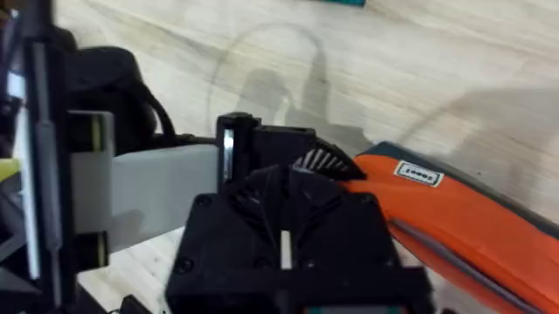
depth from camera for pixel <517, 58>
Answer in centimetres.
~28 centimetres.
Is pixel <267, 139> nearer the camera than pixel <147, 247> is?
Yep.
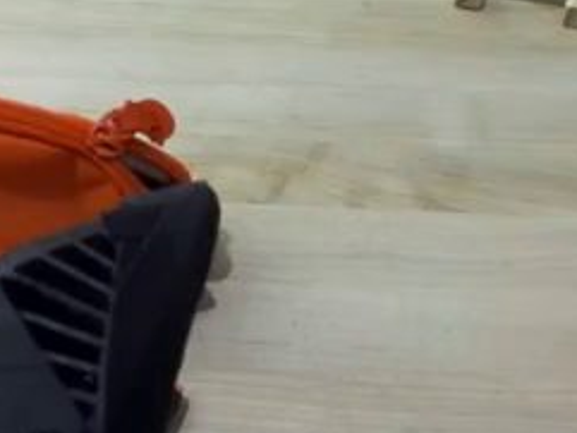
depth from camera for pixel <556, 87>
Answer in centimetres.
~45 centimetres.
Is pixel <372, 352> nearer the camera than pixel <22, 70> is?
Yep.
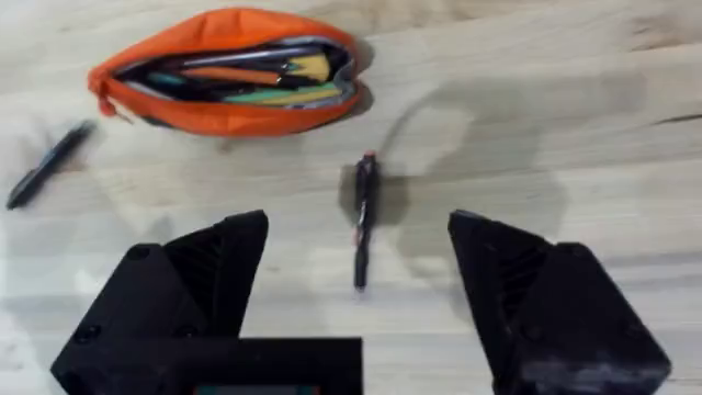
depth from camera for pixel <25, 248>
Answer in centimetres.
~46 centimetres.
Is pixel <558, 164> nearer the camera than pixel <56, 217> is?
Yep.
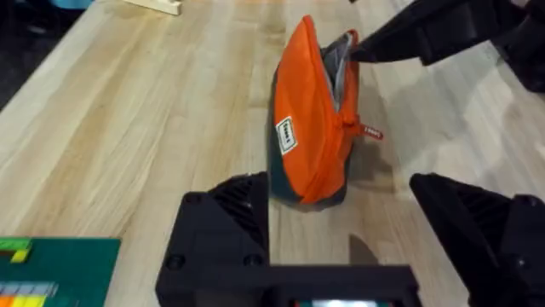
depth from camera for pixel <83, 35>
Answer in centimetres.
~45 centimetres.
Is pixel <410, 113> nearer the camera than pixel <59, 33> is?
Yep.
